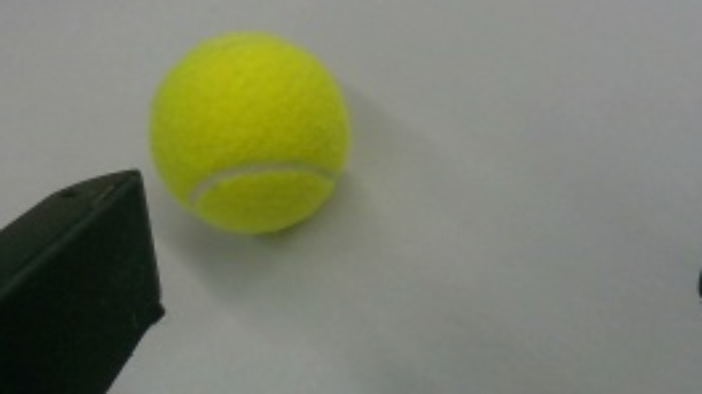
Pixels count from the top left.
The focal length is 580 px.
Guess how far the ball is from the lens. I need it in metres. Use a full sentence. The ball sits 0.168 meters from the camera.
Planning a pinch grasp: is the ball narrower than the 0.03 meters finger gap? True or false? False
